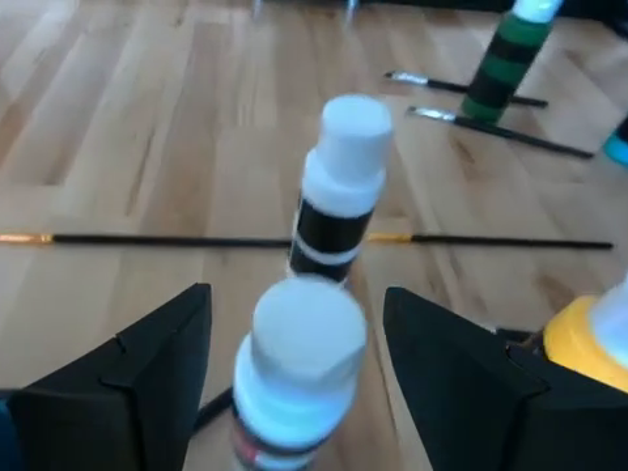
For a loop over y counting down from height-1 in top-left-origin pixel coordinates, which is reached first, the small white-capped paint bottle at (298,366) or the thin paintbrush at (170,241)?
Answer: the small white-capped paint bottle
If this photo were mirrored left-to-right, would the thin paintbrush at (170,241) then appear to the left of the small white-capped paint bottle at (298,366)?
Answer: no
Copying the photo's arrangement of the thin paintbrush at (170,241) and the small white-capped paint bottle at (298,366) onto a shelf, which side would the small white-capped paint bottle at (298,366) occupy, left or right?
Answer: right
If a torch held at the camera lights two identical objects, which ends up lit more weakly, the small white-capped paint bottle at (298,366) or the thin paintbrush at (170,241)?
Answer: the thin paintbrush
